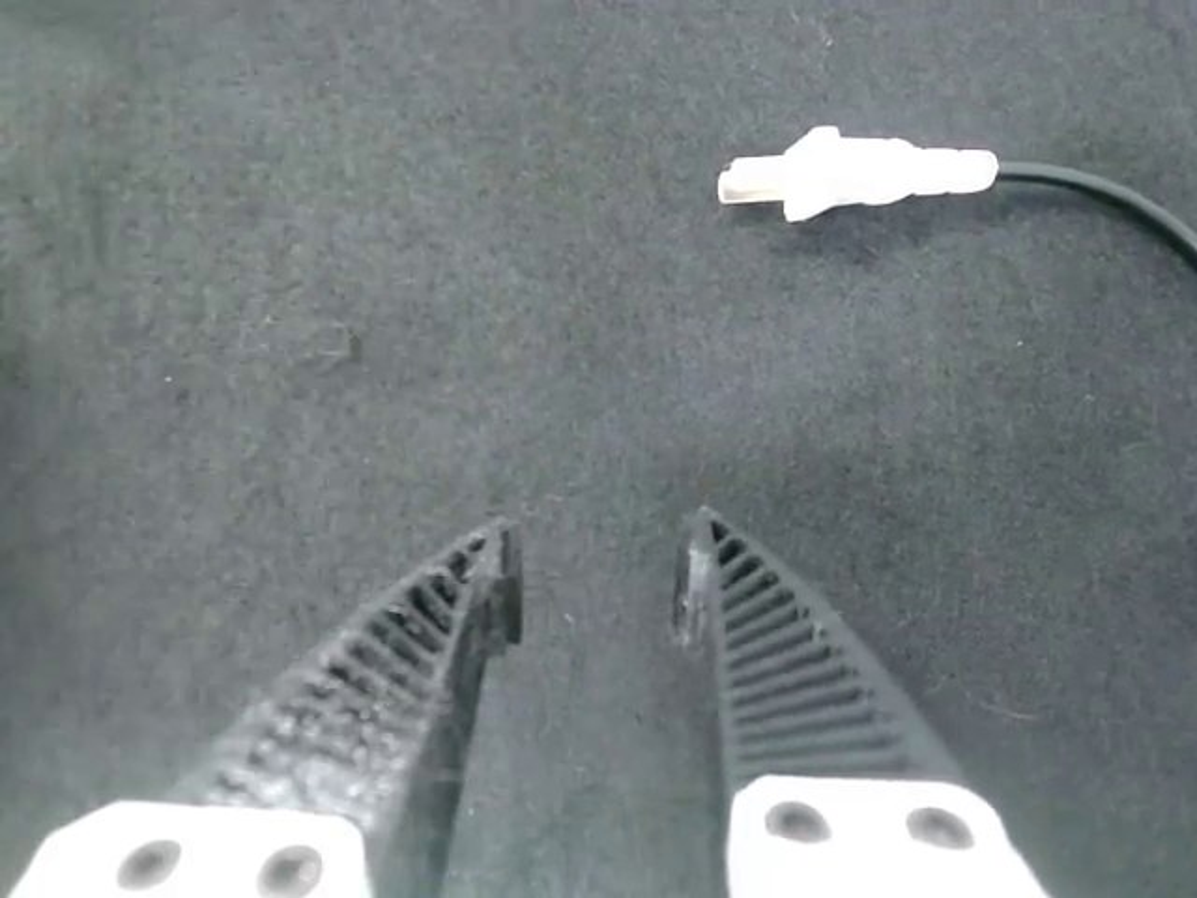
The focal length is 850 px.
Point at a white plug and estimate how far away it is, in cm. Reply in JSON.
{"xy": [829, 169], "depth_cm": 16.1}
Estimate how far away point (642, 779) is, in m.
0.157
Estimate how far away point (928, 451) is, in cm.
16.4
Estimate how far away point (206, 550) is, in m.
0.171
